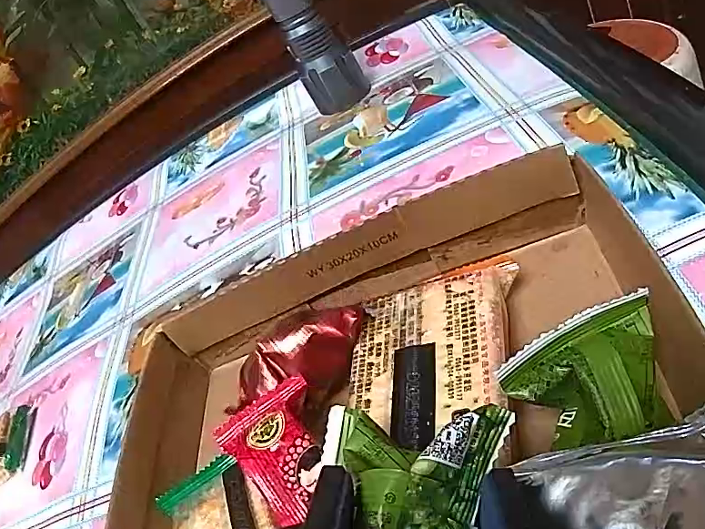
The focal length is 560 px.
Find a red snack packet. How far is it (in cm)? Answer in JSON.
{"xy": [306, 344], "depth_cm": 20.5}
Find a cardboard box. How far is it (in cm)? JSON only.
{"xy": [543, 208], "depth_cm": 22.2}
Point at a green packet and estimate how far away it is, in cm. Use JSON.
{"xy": [593, 369], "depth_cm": 14.5}
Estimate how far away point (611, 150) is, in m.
0.255
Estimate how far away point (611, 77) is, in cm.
29.0
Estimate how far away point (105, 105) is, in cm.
108.0
